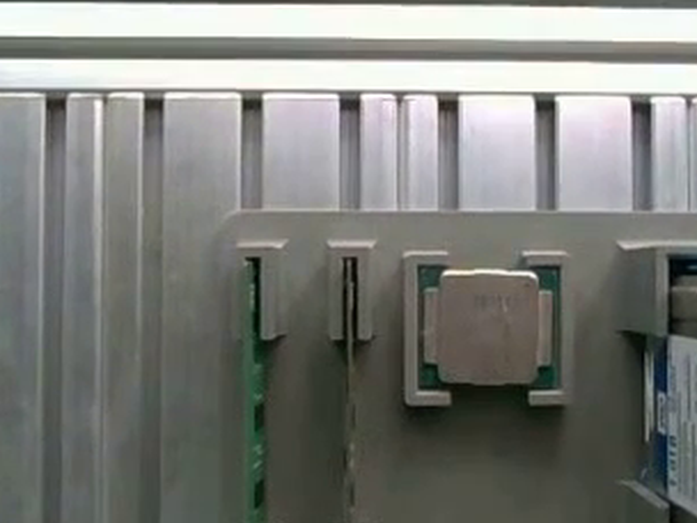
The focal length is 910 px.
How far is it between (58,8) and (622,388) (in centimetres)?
27.6

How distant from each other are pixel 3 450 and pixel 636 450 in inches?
9.96

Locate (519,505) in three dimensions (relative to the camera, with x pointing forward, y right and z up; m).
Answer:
(0.356, 0.068, -0.097)

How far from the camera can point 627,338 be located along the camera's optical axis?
1.173ft

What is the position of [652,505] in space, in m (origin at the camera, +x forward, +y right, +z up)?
(0.325, 0.111, -0.089)

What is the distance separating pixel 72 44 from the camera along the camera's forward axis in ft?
1.22

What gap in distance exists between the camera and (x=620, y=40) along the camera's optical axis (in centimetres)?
36.7

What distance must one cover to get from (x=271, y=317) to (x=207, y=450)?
6.6cm

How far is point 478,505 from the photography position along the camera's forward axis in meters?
0.36

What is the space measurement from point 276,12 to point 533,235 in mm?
138

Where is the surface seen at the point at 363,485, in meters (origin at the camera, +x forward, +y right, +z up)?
(0.357, 0.006, -0.088)

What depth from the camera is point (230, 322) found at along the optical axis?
1.190 feet

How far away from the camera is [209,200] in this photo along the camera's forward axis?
1.201 ft

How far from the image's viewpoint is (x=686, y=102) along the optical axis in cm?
36.8

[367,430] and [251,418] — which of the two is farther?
[367,430]

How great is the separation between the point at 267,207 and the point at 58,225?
0.280 ft

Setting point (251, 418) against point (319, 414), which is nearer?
point (251, 418)

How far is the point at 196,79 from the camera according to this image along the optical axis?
0.37 metres

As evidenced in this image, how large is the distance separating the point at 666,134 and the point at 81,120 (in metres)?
0.24

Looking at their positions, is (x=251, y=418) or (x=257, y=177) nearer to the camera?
(x=251, y=418)

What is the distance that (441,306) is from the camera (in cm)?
34.4
